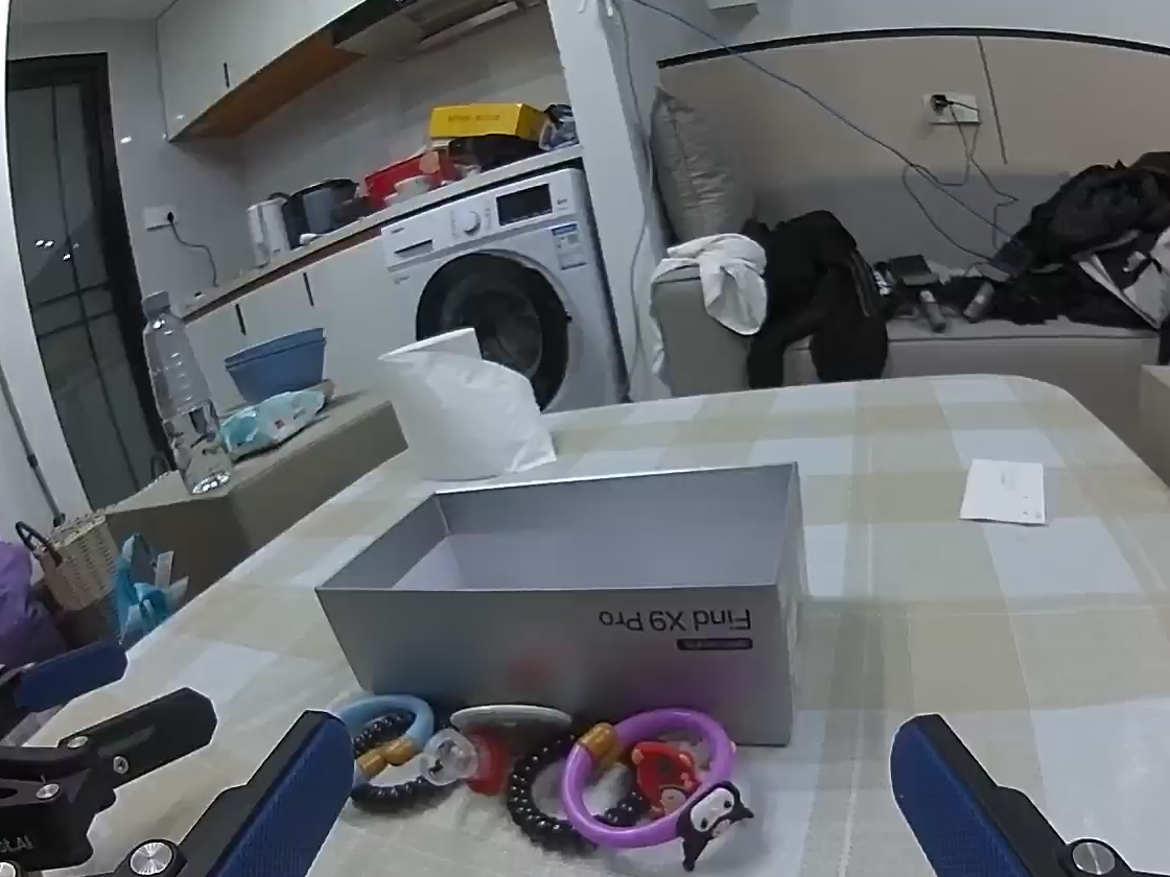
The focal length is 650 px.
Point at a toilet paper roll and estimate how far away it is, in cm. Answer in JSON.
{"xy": [467, 418], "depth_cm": 53.2}
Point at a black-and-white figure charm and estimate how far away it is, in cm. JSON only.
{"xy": [715, 820], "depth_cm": 16.2}
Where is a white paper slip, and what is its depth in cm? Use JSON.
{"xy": [1007, 493], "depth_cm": 32.5}
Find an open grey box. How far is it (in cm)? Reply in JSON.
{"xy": [587, 611], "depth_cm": 20.0}
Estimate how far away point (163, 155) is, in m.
1.73
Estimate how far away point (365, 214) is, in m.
1.67
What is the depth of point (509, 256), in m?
1.44
